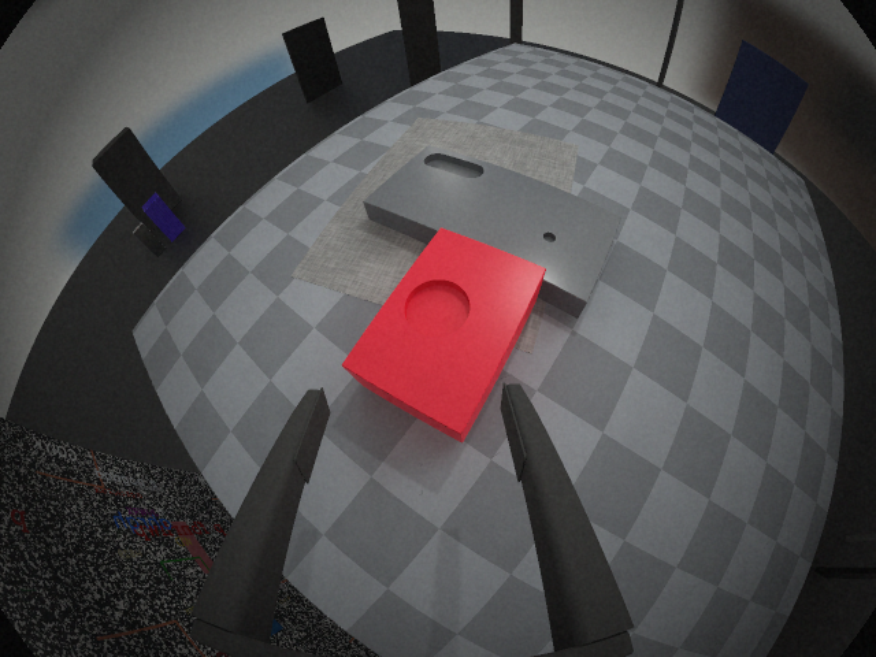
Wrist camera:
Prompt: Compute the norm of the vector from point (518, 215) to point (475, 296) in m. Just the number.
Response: 0.093

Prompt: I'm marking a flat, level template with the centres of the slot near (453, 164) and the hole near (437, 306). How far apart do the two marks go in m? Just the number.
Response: 0.159

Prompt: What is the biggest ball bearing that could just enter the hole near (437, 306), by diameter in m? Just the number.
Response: 0.037

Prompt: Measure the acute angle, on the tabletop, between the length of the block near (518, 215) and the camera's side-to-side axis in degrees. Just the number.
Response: 34

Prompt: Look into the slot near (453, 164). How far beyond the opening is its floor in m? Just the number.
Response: 0.008

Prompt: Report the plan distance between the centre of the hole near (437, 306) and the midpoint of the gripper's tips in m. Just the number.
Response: 0.062

